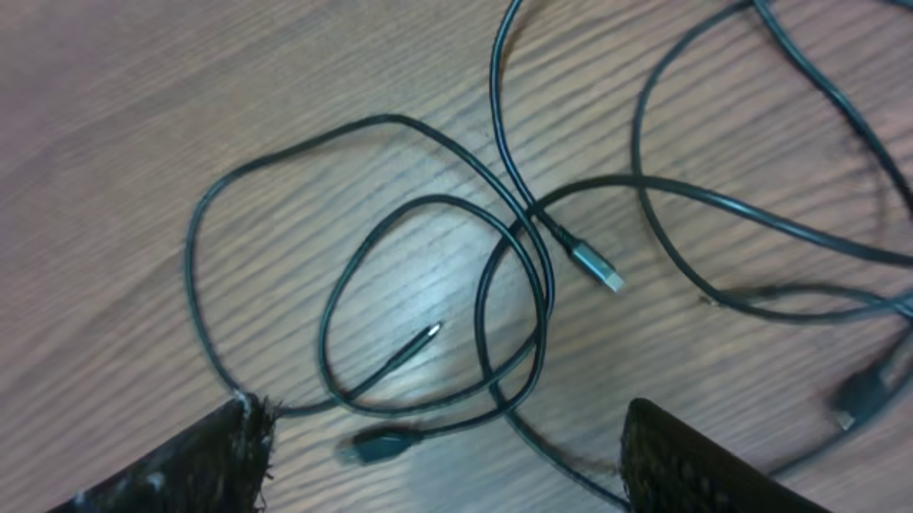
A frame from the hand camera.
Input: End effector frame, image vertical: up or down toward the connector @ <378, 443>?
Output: down
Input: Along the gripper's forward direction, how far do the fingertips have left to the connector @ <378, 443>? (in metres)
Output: 0.110
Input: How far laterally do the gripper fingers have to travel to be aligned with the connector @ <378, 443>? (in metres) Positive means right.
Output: -0.040
